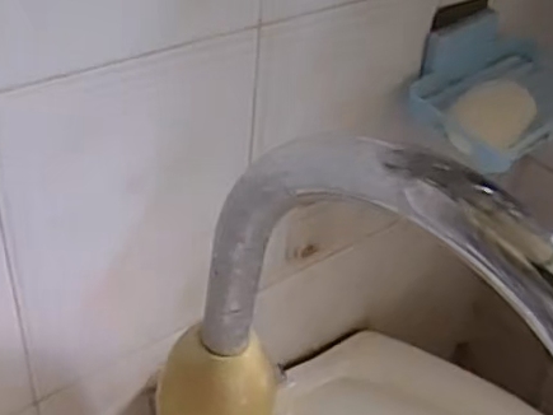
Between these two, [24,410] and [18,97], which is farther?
[24,410]

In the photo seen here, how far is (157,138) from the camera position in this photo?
0.359 metres

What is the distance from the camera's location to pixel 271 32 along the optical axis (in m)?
0.380

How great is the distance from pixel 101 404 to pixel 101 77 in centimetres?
23.2

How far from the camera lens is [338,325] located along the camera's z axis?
593 mm

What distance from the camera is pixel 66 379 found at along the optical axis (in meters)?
0.419

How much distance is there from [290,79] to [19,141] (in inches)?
6.18

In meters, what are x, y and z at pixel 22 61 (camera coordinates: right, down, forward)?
(-0.107, -0.061, 0.296)

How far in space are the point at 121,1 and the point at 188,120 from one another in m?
0.079

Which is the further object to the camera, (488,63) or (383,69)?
(488,63)

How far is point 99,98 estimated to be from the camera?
32.5cm

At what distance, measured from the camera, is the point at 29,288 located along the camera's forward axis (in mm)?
360

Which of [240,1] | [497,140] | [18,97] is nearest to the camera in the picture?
[18,97]

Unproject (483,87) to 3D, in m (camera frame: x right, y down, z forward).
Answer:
(0.142, -0.082, 0.490)

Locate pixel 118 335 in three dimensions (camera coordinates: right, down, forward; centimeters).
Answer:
(-9.6, 7.8, 42.9)

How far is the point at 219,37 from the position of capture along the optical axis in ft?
1.166

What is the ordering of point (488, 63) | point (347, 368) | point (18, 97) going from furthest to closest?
point (347, 368) > point (488, 63) > point (18, 97)

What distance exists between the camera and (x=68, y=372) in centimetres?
41.6

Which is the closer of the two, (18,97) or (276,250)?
(18,97)

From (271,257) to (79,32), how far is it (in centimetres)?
23.8

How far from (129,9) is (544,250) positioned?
0.214m

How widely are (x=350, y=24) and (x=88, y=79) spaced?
0.172 m

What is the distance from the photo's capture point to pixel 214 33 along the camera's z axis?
13.88 inches
